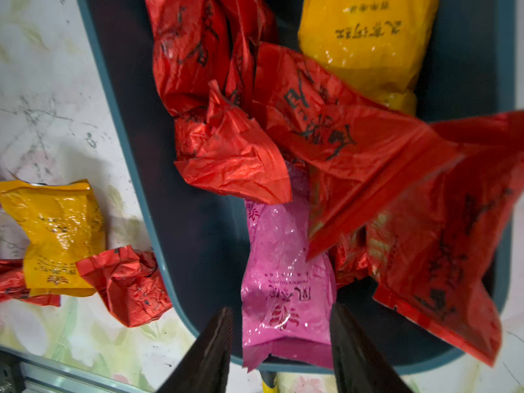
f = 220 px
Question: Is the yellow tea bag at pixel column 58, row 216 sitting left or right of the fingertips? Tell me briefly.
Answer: It's left for the yellow tea bag at pixel column 58, row 216.

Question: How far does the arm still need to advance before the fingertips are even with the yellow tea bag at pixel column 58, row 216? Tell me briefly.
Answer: The yellow tea bag at pixel column 58, row 216 is 3.4 inches ahead.

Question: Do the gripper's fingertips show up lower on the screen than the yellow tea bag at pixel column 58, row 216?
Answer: Yes.

